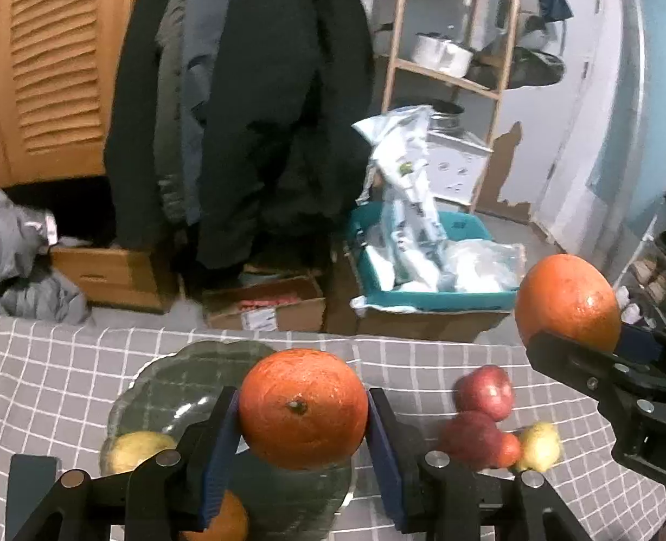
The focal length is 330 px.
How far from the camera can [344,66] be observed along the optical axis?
490 mm

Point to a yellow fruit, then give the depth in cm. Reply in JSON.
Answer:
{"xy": [540, 446], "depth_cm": 29.8}

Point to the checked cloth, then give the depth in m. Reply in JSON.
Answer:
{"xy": [32, 377], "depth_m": 0.277}

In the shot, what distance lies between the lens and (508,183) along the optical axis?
1.679 metres

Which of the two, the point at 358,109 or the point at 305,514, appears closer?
the point at 305,514

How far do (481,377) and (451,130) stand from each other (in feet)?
2.300

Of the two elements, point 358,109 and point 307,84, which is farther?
point 358,109

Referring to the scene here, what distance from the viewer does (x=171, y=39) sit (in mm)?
373

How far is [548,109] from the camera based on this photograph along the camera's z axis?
1372 millimetres

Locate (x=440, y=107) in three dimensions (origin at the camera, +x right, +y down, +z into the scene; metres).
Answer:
(0.306, -0.463, 0.822)

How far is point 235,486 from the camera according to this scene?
26.5 cm

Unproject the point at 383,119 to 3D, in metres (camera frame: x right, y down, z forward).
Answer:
(0.084, -0.241, 0.487)

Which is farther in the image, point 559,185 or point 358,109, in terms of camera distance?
point 559,185

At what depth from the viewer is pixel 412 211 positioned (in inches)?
22.50

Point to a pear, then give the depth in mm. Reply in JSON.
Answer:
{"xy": [135, 450], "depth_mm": 217}

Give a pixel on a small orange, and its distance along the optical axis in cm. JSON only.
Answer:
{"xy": [219, 532], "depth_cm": 18.9}

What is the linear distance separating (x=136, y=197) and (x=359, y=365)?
1.550ft

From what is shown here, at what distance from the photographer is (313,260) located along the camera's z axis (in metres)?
0.920

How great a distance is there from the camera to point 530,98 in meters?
1.344

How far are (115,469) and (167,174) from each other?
456 mm

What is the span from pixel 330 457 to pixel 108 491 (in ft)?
0.217
